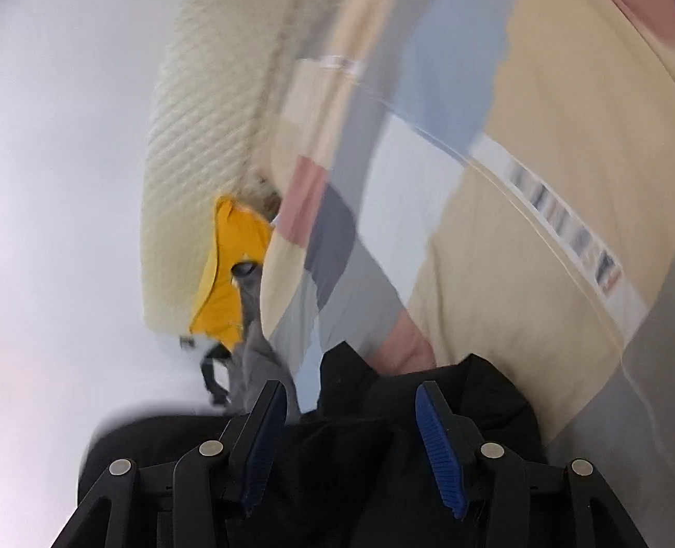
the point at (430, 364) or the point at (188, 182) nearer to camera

The point at (430, 364).

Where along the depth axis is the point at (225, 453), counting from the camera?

6.8 cm.

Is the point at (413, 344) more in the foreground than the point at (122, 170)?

Yes.

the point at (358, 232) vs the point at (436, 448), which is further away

The point at (358, 232).

